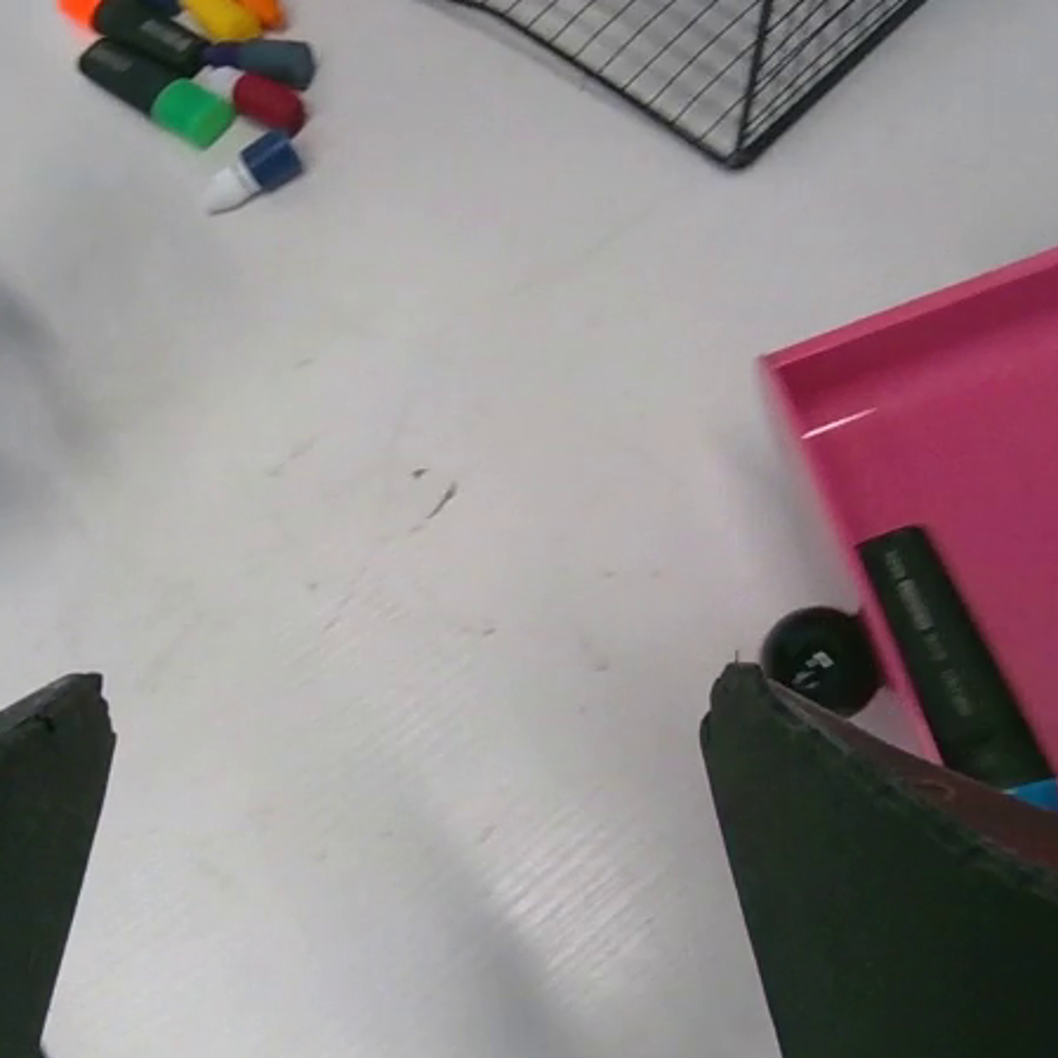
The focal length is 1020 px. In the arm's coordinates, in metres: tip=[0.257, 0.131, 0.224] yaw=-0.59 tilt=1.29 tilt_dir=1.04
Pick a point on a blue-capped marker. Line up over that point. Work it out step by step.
Blue-capped marker: at (265, 166)
Where the gripper would land: (549, 870)
Offset right in the image: about -0.111 m
Offset up in the image: about 0.315 m
Image right, in the arm's axes = (cos(yaw), sin(yaw)) = (cos(-0.59), sin(-0.59)) = (0.831, -0.556)
Image up, in the arm's axes = (-sin(yaw), cos(yaw)) = (0.556, 0.831)
Move = offset right * image right + offset up * image up = -0.111 * (0.831, -0.556) + 0.315 * (0.556, 0.831) = (0.083, 0.323) m
Goal = tip + move = (0.257, 0.131) + (0.083, 0.323) = (0.340, 0.454) m
Distance to move = sqrt(0.083^2 + 0.323^2) = 0.333 m
Already lined up (within 0.02 m)? 0.333 >= 0.02, so no
